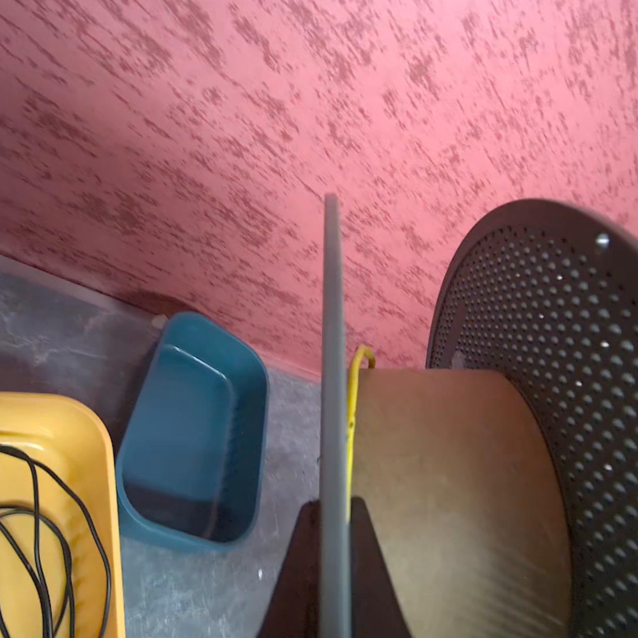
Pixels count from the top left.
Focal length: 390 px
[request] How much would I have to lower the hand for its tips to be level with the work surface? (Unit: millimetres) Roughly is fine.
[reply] The tips are 355 millimetres up.
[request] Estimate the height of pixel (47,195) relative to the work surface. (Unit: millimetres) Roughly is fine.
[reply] Its height is 89 millimetres.
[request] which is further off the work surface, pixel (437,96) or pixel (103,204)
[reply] It's pixel (437,96).
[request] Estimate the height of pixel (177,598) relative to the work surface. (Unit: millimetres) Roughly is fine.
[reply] It's 0 millimetres up.
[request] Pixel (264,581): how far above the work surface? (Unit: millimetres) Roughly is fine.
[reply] It's 0 millimetres up.
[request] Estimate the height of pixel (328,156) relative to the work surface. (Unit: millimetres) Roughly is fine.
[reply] Its height is 316 millimetres.
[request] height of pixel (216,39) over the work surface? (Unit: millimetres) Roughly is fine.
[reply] Its height is 318 millimetres.
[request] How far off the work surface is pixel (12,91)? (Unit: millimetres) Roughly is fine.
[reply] It's 171 millimetres up.
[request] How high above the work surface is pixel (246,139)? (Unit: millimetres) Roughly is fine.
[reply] Its height is 270 millimetres.
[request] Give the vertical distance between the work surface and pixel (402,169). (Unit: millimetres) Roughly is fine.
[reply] It's 364 millimetres up.
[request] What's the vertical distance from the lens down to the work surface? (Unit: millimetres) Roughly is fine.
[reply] It's 421 millimetres up.
